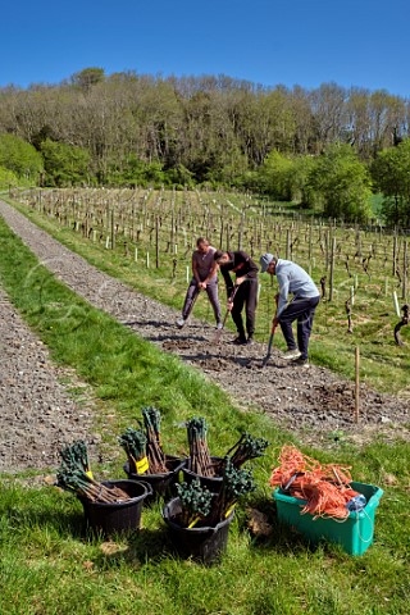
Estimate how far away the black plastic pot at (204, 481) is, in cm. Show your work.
Opposite edges: (183, 475), (221, 476)
Actual span ~ 29.1 cm
Span in pixels = sqrt((221 - 183)**2 + (476 - 475)**2) = 38 px
Focal length ~ 600 px
Distance = focal length * actual span / span in pixels = 600 * 29.1 / 38 = 459.5 cm
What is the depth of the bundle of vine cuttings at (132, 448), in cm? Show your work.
Opposite edges: (131, 428), (136, 474)
Actual span ~ 35.2 cm
Span in pixels = sqrt((136 - 131)**2 + (474 - 428)**2) = 46 px
Distance = focal length * actual span / span in pixels = 600 * 35.2 / 46 = 459.1 cm
